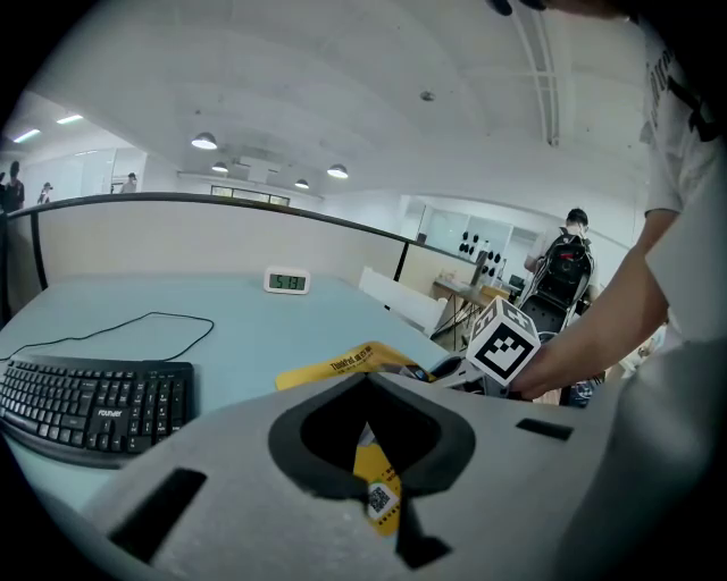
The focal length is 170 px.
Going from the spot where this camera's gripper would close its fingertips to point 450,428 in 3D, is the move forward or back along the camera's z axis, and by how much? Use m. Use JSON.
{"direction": "back", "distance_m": 0.063}

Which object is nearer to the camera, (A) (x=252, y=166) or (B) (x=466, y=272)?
(B) (x=466, y=272)

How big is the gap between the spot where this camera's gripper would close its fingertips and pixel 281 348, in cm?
25.7

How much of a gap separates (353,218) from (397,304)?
5346mm

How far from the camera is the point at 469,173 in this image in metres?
2.59

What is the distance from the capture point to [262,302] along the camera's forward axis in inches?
16.76

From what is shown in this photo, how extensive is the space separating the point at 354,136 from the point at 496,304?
5292 mm

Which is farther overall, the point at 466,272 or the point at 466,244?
the point at 466,244

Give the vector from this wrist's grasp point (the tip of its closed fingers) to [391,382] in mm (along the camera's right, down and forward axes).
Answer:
(9, 2, -19)

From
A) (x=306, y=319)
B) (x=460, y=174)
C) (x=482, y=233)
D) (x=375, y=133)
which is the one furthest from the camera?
(x=482, y=233)

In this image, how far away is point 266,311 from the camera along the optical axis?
39.5 centimetres

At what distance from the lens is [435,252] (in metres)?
1.34

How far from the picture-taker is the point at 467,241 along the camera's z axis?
14.517 ft

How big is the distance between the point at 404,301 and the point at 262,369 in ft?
1.64

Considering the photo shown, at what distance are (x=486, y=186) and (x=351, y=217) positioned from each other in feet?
13.29

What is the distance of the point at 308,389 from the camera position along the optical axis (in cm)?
7.8

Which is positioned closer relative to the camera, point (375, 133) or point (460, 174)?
point (460, 174)

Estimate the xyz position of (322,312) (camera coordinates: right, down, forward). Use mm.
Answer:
(-114, 70, 467)

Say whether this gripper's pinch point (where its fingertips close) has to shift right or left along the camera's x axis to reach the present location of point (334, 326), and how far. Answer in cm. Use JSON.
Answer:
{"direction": "left", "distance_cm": 7.9}

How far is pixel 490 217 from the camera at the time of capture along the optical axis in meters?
3.88

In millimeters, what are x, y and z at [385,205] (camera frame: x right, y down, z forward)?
(658, -2345, 4567)

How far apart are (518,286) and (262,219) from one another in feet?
19.01

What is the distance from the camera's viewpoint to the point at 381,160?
407.7cm

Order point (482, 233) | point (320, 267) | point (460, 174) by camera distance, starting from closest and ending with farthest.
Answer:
point (320, 267) → point (460, 174) → point (482, 233)

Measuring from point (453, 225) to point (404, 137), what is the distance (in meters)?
2.82

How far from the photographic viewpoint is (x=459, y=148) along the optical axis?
260.5cm

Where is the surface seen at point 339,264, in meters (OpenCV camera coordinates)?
(-0.116, -0.112, 0.827)
